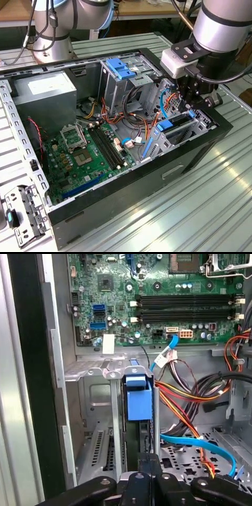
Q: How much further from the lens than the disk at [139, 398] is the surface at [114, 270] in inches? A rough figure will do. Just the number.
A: 4
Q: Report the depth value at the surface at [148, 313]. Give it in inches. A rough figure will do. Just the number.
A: 11
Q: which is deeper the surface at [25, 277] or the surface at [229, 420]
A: surface at [229, 420]
